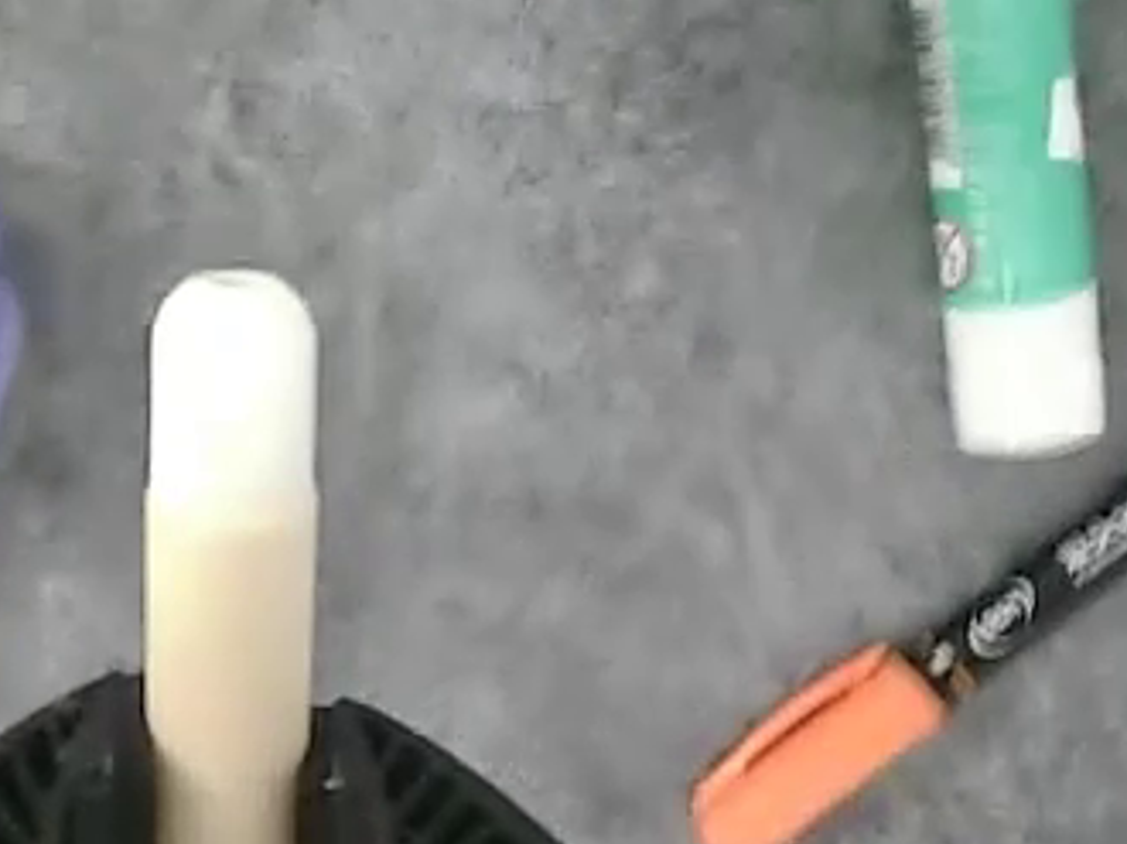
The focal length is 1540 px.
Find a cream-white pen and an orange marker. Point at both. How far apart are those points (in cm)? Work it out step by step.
Cream-white pen: at (230, 490), depth: about 11.4 cm
Orange marker: at (869, 709), depth: about 23.7 cm
Difference across the image: about 9.6 cm
Depth difference = 23.7 - 11.4 = 12.3 cm
Straight-line distance = sqrt(difference across the image^2 + depth difference^2) = sqrt(9.6^2 + 12.3^2) = 15.6 cm
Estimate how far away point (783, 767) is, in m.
0.242
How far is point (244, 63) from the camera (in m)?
0.223
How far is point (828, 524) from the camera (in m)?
0.238
